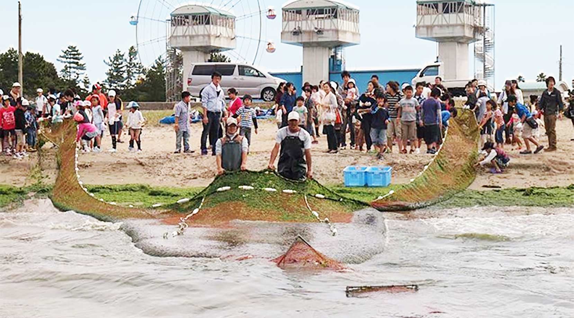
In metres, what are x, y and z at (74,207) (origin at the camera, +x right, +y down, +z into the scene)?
(-3.60, 0.82, 15.36)

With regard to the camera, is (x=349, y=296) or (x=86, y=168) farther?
(x=86, y=168)

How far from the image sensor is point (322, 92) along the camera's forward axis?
22422 millimetres

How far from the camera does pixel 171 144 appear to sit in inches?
1068

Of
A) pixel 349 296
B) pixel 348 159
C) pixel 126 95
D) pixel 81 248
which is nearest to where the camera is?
pixel 349 296

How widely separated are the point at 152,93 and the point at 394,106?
53826 mm

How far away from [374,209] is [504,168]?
561 centimetres

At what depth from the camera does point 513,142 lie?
72.3 feet

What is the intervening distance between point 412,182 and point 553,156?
5.55 metres

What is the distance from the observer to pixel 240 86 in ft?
132

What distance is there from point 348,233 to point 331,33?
175 ft

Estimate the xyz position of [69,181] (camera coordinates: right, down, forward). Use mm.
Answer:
(-3853, 399, 16078)

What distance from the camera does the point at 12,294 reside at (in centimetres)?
975

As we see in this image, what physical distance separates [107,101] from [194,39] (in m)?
43.4

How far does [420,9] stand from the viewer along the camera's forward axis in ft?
214

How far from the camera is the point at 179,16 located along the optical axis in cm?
6894

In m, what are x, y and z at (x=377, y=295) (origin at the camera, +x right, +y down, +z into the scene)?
(0.92, 1.38, 9.18)

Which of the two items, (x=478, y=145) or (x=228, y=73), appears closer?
(x=478, y=145)

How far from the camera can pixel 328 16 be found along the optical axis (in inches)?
2584

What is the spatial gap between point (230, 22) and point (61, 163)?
55.0 m

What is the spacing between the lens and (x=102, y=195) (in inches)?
683

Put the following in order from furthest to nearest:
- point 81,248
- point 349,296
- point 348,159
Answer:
point 348,159
point 81,248
point 349,296

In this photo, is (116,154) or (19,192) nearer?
(19,192)
